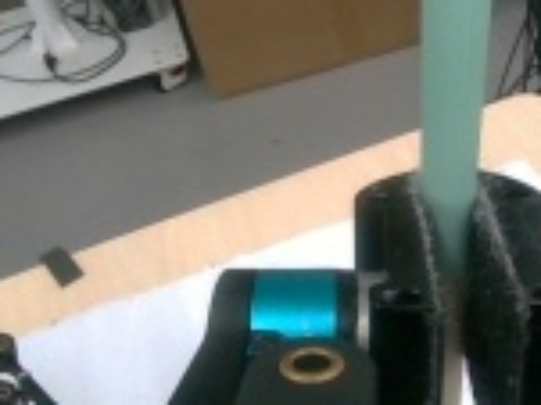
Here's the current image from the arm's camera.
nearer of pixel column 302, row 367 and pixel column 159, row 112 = pixel column 302, row 367
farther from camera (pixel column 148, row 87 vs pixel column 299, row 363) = pixel column 148, row 87
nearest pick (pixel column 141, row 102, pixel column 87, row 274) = pixel column 87, row 274
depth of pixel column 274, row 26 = 6 feet
